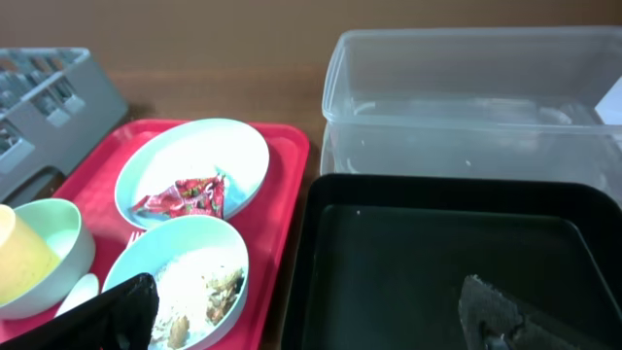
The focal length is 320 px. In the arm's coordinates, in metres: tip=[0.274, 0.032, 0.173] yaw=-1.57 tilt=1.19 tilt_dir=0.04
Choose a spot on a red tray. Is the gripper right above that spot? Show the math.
Red tray: pixel (259, 223)
Going straight down, the gripper lands: below the image
Gap right in the image ≈ -0.069 m
Gap up in the image ≈ 0.154 m
Image right, in the arm's axes = (cos(yaw), sin(yaw)) = (cos(-1.57), sin(-1.57)) = (0.001, -1.000)
Image up, in the arm's axes = (-sin(yaw), cos(yaw)) = (1.000, 0.001)
Move = gap right × image right + gap up × image up = -0.069 × (0.001, -1.000) + 0.154 × (1.000, 0.001) = (0.154, 0.069) m
Goal = tip + move = (0.274, 0.032) + (0.154, 0.069) = (0.428, 0.101) m
Length of the move = √(0.154² + 0.069²) = 0.169 m
Lined up (within 0.02 m)? 0.169 ≥ 0.02, so no
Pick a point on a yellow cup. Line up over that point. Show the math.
Yellow cup: pixel (29, 261)
Going straight down, the gripper lands: below the image
Gap right in the image ≈ -0.246 m
Gap up in the image ≈ 0.085 m
Image right, in the arm's axes = (cos(yaw), sin(yaw)) = (cos(-1.57), sin(-1.57)) = (0.001, -1.000)
Image up, in the arm's axes = (-sin(yaw), cos(yaw)) = (1.000, 0.001)
Move = gap right × image right + gap up × image up = -0.246 × (0.001, -1.000) + 0.085 × (1.000, 0.001) = (0.085, 0.246) m
Goal = tip + move = (0.274, 0.032) + (0.085, 0.246) = (0.359, 0.278) m
Length of the move = √(0.085² + 0.246²) = 0.260 m
Lined up to begin with (within 0.02 m)? 0.260 ≥ 0.02, so no
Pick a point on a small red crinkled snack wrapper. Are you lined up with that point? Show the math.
Small red crinkled snack wrapper: pixel (192, 197)
Going straight down, the gripper lands: below the image
Gap right in the image ≈ -0.135 m
Gap up in the image ≈ 0.166 m
Image right, in the arm's axes = (cos(yaw), sin(yaw)) = (cos(-1.57), sin(-1.57)) = (0.001, -1.000)
Image up, in the arm's axes = (-sin(yaw), cos(yaw)) = (1.000, 0.001)
Move = gap right × image right + gap up × image up = -0.135 × (0.001, -1.000) + 0.166 × (1.000, 0.001) = (0.166, 0.135) m
Goal = tip + move = (0.274, 0.032) + (0.166, 0.135) = (0.440, 0.167) m
Length of the move = √(0.166² + 0.135²) = 0.214 m
Lined up (within 0.02 m)? 0.214 ≥ 0.02, so no
